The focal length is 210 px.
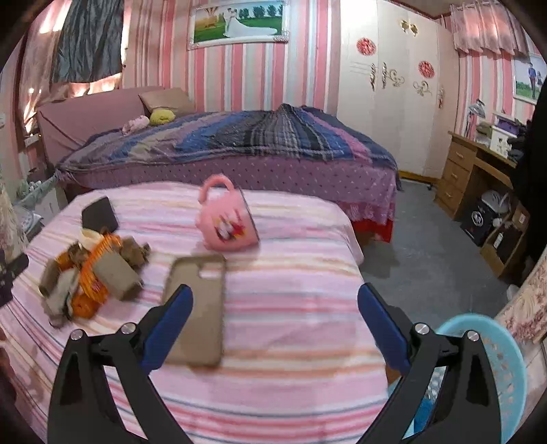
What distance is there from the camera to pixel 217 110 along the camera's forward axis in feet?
8.07

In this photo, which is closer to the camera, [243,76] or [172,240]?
[172,240]

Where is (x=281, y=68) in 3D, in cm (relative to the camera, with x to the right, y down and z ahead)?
(9.0, -194.6, 210.8)

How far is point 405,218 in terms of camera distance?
1.36 metres

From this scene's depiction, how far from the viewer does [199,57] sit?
201.9 cm

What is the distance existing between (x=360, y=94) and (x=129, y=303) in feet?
7.55

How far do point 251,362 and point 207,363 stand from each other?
0.134 feet

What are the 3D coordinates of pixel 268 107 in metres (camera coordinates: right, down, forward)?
(-0.066, -1.493, 2.412)

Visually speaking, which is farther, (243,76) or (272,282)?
(243,76)

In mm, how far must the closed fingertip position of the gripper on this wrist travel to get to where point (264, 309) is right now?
98

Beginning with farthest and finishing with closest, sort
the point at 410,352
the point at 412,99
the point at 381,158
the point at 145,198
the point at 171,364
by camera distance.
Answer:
the point at 412,99
the point at 381,158
the point at 145,198
the point at 171,364
the point at 410,352

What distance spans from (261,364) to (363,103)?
2.27 m

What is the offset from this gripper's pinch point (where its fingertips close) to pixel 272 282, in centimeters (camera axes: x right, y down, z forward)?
(-0.3, 3.3, 11.1)

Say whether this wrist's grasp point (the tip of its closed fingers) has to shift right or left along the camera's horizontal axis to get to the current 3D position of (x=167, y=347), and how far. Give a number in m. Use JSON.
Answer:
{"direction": "left", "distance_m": 0.047}

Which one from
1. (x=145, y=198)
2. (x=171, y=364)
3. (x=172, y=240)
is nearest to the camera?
(x=171, y=364)

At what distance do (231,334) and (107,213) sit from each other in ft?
1.17

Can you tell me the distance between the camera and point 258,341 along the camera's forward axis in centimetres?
18.1

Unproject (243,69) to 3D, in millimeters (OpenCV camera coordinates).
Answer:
(-383, -1972, 2130)

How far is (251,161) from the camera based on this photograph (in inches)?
31.39

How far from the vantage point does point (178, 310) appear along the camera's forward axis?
89mm

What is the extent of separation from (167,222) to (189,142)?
26.53 inches

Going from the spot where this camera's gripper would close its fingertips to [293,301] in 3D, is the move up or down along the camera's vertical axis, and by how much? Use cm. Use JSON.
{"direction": "down", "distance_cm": 4.8}

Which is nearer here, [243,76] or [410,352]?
[410,352]

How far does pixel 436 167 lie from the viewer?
1945 mm

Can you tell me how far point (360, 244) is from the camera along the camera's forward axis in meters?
1.00

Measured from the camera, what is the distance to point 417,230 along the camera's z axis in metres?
1.24

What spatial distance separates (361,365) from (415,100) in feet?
8.32
